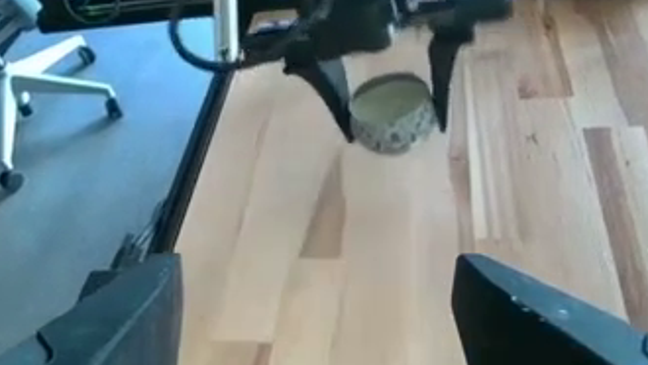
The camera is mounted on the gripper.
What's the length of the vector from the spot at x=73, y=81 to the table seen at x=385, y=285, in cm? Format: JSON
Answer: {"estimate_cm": 192.1}
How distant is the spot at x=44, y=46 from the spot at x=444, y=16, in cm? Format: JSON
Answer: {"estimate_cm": 233.1}
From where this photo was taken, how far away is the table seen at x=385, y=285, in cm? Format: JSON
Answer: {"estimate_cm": 45.1}
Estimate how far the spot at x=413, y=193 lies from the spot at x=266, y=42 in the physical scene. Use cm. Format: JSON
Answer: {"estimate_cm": 16.6}
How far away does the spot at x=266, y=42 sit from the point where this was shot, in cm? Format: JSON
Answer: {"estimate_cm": 44.7}
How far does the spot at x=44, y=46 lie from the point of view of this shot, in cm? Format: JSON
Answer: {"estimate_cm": 238.1}
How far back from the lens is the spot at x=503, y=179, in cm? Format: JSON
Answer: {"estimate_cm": 50.4}
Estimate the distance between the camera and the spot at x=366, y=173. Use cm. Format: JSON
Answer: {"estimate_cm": 53.1}
